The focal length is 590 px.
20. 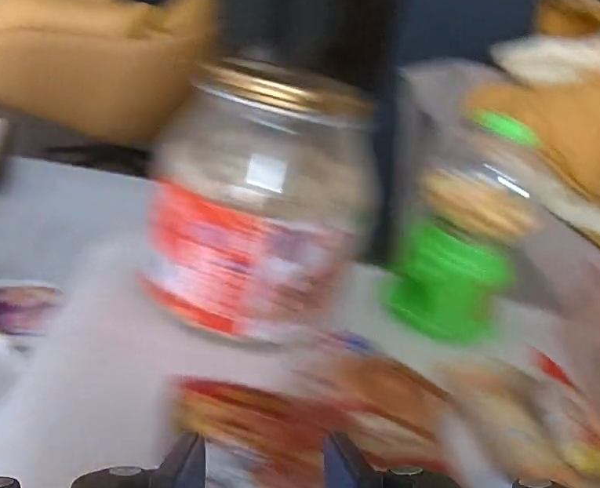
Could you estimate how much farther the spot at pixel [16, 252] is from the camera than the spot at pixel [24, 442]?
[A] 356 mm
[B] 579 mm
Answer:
A
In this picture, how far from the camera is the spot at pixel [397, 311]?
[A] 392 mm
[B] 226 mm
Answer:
A
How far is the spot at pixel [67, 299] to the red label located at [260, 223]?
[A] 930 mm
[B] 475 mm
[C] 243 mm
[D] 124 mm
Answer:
D
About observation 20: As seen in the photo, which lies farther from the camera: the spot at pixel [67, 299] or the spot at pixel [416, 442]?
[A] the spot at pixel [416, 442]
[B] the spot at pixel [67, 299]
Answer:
B
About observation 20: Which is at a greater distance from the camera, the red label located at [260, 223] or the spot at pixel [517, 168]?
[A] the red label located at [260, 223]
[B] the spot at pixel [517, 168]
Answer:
B
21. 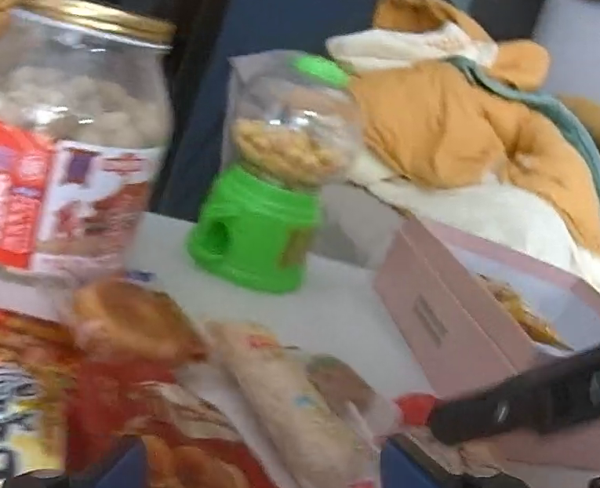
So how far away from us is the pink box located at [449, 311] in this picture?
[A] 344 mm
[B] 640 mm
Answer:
A
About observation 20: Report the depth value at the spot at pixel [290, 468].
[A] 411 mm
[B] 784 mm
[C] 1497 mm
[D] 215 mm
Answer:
D
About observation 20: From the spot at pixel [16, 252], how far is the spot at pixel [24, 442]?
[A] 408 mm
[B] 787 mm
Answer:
A
